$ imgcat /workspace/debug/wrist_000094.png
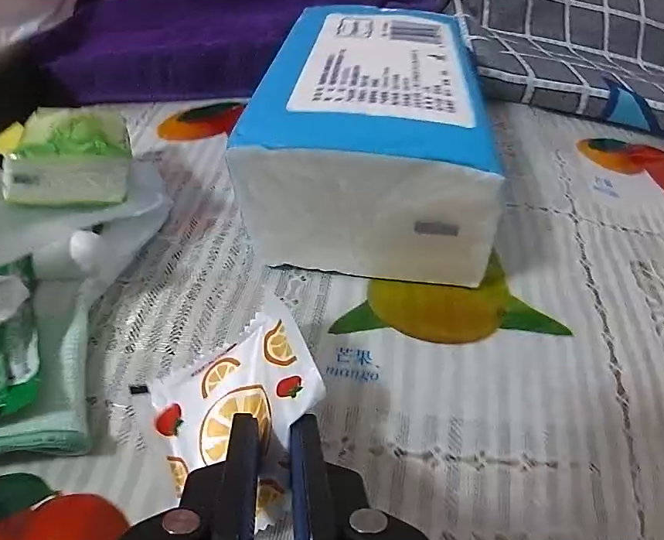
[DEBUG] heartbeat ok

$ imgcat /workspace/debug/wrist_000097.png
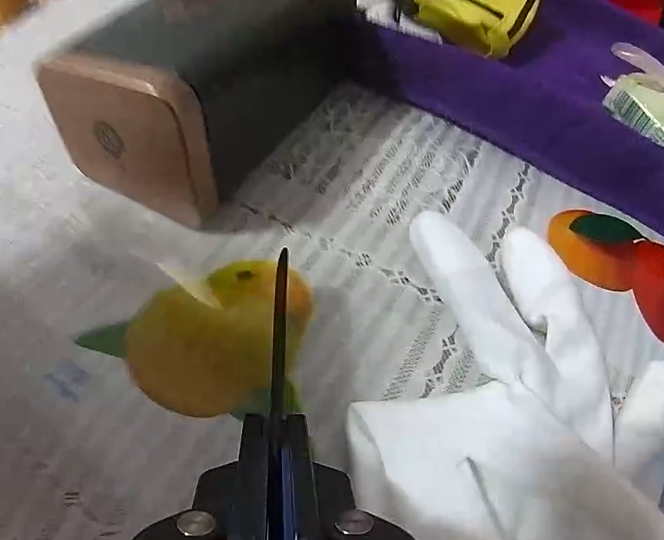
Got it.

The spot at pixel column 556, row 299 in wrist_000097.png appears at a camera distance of 15.3 cm.
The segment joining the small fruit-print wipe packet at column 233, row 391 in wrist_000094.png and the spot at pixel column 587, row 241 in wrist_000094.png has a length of 16.6 cm.
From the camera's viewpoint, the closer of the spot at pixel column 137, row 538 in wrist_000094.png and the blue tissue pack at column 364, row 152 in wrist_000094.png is the spot at pixel column 137, row 538 in wrist_000094.png.
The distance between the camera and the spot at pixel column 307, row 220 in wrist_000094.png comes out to 16.3 cm.
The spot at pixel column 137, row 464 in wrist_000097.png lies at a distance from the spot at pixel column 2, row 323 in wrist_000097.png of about 8.0 cm.
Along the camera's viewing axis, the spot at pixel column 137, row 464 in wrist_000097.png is 12.2 cm out.
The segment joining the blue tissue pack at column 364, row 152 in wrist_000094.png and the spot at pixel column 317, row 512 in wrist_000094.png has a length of 10.2 cm.
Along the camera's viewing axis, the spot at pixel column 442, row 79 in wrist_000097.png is 20.6 cm out.
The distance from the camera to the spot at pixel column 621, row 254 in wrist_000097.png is 18.0 cm.
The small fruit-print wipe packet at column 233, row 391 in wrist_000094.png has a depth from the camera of 12.7 cm.
